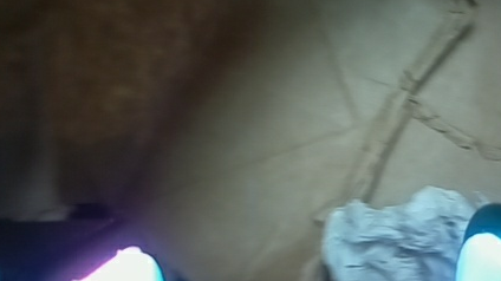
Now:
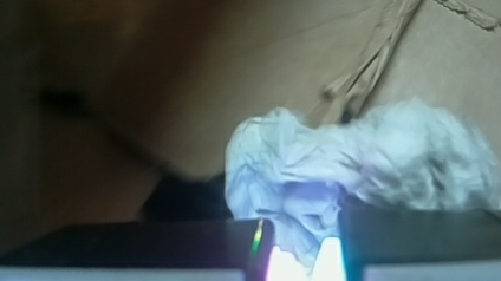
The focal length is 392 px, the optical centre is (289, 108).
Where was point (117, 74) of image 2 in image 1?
[137, 181]
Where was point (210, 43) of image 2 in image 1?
[217, 154]
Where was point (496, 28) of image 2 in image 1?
[473, 147]
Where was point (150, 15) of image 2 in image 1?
[163, 125]
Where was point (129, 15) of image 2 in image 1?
[144, 126]
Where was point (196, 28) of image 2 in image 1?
[204, 139]
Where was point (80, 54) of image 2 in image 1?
[104, 165]
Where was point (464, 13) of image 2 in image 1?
[444, 132]
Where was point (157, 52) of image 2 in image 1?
[171, 161]
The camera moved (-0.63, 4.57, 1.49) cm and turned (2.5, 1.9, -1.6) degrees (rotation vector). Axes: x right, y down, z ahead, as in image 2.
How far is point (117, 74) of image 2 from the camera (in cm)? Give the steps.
In image 1: (137, 181)
Lens distortion: small
Corrected for the turn = (137, 181) rotated by (-2.5, -1.9, 1.6) degrees = (118, 195)
Shift in y = 195 - 74 = 121 px
Pixels from centre = 195 - 108 = 87 px
Depth = (focal length * move down - pixels from centre * move ahead) / shift = (392 * 4.57 - 87 * 1.49) / 121 = (1791.44 - 129.63) / 121 = 1661.81 / 121 = 13.7 cm
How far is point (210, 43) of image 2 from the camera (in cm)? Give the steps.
In image 1: (217, 154)
Lens distortion: small
Corrected for the turn = (217, 154) rotated by (-2.5, -1.9, 1.6) degrees = (201, 170)
Shift in y = 170 - 43 = 127 px
Pixels from centre = 170 - 108 = 62 px
Depth = (focal length * move down - pixels from centre * move ahead) / shift = (392 * 4.57 - 62 * 1.49) / 127 = (1791.44 - 92.38) / 127 = 1699.06 / 127 = 13.4 cm
